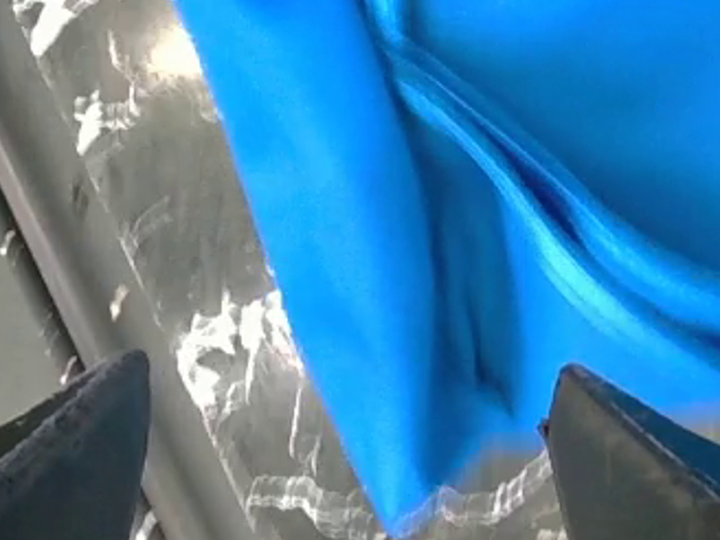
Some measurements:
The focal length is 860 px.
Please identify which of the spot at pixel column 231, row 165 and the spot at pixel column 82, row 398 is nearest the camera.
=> spot at pixel column 82, row 398
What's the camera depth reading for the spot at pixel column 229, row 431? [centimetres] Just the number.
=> 28.3
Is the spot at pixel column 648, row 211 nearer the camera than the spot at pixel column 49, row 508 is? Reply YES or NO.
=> NO
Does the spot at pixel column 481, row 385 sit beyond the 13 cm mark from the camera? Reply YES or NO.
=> YES
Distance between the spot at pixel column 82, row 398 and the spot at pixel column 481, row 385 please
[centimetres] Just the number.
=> 13.5
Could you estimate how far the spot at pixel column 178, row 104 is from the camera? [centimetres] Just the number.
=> 26.4
